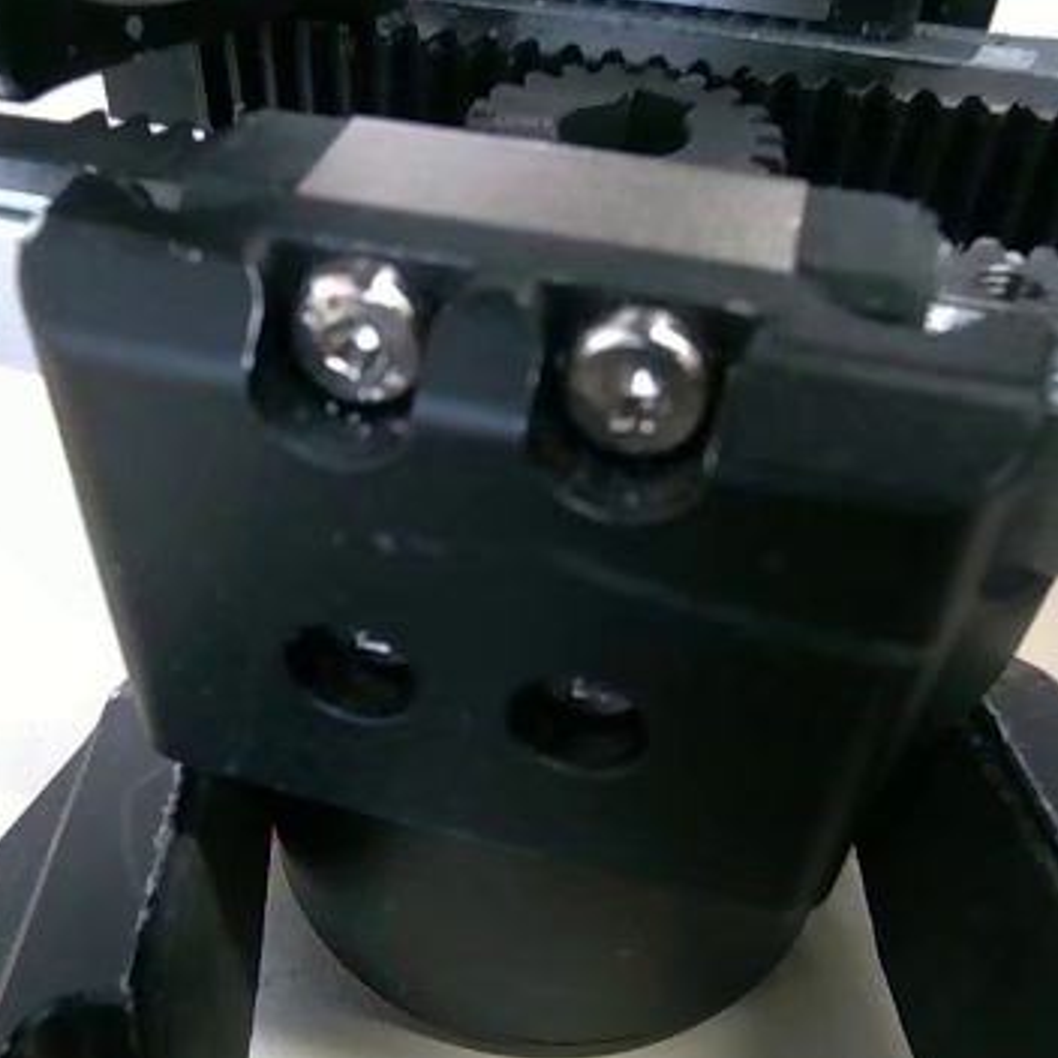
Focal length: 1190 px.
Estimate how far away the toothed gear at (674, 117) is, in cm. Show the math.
Physical span: about 1.6 cm
Edges: (493, 89), (781, 134)
Span in pixels = sqrt((781 - 493)^2 + (134 - 89)^2) = 291 px
Distance = focal length * physical span / span in pixels = 1190 * 1.6 / 291 = 6.5 cm
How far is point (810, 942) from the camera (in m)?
0.095
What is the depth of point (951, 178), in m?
0.070
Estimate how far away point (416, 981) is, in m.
0.082
